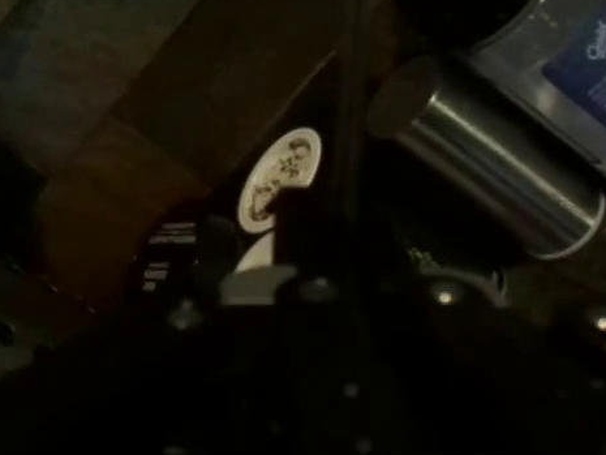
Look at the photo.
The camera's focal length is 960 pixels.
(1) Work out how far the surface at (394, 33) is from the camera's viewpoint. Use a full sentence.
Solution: From where the picture was taken, the surface at (394, 33) is about 0.323 m away.
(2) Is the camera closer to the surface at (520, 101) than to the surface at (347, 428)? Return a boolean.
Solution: False
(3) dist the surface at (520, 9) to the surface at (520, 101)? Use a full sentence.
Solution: Measured in 3D, the distance from the surface at (520, 9) to the surface at (520, 101) is 0.035 m.
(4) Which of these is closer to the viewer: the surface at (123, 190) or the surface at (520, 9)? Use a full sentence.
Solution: Looking at the surface at (123, 190) and the surface at (520, 9), the camera sits closer to the surface at (520, 9).
